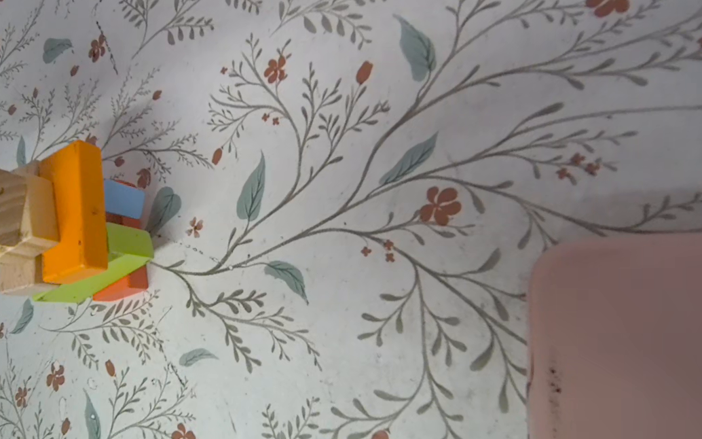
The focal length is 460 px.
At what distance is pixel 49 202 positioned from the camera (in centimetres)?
18.8

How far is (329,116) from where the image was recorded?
0.220 metres

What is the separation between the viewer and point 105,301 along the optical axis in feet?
0.815

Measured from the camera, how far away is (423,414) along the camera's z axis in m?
0.184

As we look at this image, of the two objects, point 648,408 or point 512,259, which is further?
point 512,259

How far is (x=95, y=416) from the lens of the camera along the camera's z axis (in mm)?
236

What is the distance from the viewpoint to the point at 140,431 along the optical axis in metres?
0.225

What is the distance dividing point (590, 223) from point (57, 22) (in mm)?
348

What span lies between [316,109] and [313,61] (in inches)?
0.91

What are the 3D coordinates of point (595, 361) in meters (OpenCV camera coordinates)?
(0.068, 0.039, 0.143)

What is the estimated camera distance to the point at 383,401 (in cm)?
18.9

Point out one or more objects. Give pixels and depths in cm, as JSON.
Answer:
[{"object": "tower", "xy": [16, 215], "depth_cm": 17.3}, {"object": "counter", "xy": [326, 349], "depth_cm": 20.1}]

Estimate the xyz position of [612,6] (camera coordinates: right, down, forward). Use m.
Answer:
(0.092, -0.071, 0.190)

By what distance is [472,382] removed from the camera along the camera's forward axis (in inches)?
7.12

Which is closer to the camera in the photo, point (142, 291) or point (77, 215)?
point (77, 215)

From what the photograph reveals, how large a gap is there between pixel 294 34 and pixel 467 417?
0.599ft

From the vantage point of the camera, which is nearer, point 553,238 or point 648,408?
point 648,408

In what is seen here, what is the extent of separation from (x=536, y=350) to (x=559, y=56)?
106 millimetres
